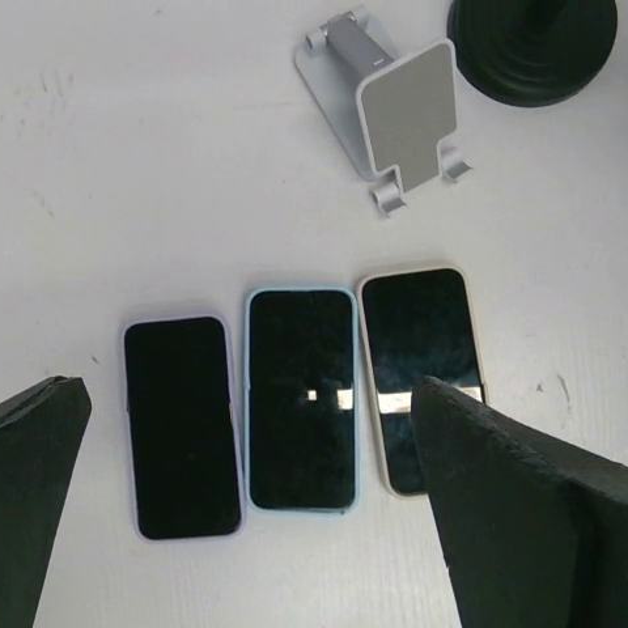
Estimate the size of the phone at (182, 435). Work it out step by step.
True size ~ 14.5 cm
Edge pixels: (173, 320), (191, 537)
Apparent size = sqrt((191 - 173)**2 + (537 - 320)**2) = 218 px
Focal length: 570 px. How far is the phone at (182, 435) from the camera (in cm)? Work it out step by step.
Distance = focal length * true size / apparent size = 570 * 14.5 / 218 = 37.9 cm
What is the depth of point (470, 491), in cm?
10.8
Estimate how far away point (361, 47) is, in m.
0.367
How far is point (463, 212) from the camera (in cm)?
39.6
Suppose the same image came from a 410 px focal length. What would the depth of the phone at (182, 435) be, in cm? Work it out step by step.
Distance = focal length * true size / apparent size = 410 * 14.5 / 218 = 27.3 cm
